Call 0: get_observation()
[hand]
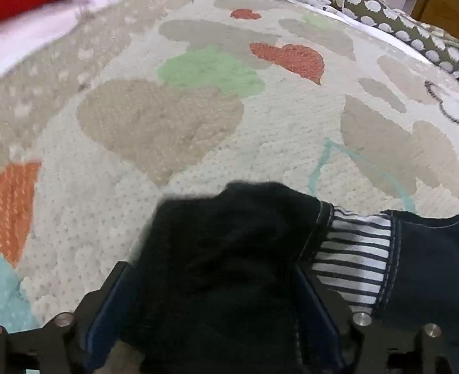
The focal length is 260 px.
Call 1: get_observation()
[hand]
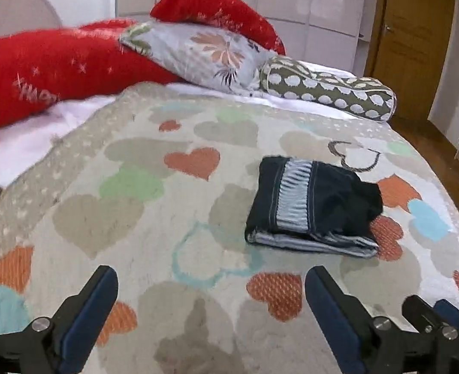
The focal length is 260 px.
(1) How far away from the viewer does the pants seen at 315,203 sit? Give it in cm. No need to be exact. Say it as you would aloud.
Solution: twenty-nine centimetres
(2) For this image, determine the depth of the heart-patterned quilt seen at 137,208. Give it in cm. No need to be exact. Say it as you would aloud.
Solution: thirty-three centimetres
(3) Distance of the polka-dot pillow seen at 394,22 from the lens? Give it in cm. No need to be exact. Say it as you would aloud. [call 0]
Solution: forty-seven centimetres
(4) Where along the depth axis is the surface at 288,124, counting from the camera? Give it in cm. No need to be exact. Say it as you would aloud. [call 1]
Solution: fifty-eight centimetres
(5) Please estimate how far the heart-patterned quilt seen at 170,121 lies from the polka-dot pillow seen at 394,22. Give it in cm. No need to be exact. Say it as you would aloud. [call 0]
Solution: sixty-five centimetres
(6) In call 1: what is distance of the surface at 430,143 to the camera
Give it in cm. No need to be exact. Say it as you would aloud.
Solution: two hundred seventeen centimetres
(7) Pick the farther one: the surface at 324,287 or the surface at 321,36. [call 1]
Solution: the surface at 321,36
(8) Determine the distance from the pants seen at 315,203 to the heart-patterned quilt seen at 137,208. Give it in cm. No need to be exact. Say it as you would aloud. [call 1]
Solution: twenty-two centimetres
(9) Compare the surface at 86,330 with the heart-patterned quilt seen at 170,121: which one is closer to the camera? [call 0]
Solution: the surface at 86,330
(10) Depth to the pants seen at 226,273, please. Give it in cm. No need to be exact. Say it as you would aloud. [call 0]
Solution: twelve centimetres
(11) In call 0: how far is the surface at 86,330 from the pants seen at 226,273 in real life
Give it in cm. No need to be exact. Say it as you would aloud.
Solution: seven centimetres
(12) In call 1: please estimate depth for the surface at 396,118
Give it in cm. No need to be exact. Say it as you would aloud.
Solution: two hundred fifty-five centimetres
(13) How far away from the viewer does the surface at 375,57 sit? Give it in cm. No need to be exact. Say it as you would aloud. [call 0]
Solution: thirty-five centimetres
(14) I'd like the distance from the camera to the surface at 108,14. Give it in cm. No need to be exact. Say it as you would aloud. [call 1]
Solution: one hundred eighty-nine centimetres
